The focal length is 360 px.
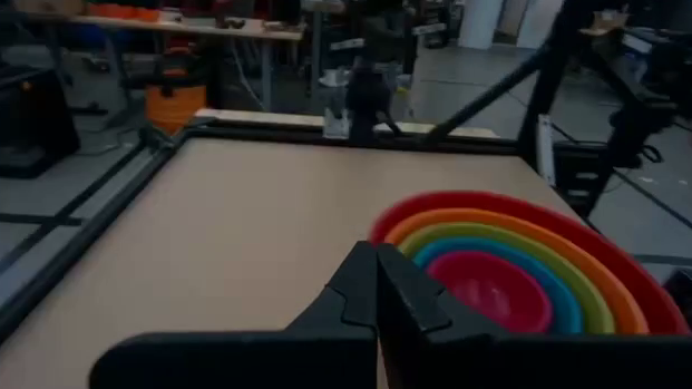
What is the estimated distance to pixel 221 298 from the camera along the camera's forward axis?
408 millimetres

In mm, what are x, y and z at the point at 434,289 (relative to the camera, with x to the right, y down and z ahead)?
(18, 20, 74)

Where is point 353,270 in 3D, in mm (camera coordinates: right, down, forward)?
(2, 18, 84)

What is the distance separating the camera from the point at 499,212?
0.42 m

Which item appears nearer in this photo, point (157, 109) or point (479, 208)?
point (479, 208)

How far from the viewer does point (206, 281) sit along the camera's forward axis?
428 millimetres

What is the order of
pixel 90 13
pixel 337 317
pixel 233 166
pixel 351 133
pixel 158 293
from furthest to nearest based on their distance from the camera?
pixel 90 13
pixel 351 133
pixel 233 166
pixel 158 293
pixel 337 317

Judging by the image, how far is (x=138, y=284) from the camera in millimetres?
416

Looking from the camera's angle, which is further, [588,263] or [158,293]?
[158,293]

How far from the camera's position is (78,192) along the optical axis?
6.845 feet

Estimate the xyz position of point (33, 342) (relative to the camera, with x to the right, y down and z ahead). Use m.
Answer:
(-0.298, 0.142, 0.344)

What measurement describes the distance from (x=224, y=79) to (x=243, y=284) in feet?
10.09

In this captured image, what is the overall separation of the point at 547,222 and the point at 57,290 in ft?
1.80

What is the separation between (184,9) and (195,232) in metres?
2.95

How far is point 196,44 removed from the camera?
2924mm

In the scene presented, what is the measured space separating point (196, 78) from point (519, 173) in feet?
8.09

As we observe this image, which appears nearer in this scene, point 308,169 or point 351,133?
point 308,169

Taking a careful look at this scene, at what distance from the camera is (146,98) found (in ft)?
8.65

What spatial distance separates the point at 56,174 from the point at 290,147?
2.23 m

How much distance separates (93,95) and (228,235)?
381.9 centimetres

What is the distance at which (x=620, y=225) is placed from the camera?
90.28 inches

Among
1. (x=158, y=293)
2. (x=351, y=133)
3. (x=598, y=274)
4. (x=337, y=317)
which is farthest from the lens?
(x=351, y=133)

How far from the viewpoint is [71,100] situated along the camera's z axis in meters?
3.26
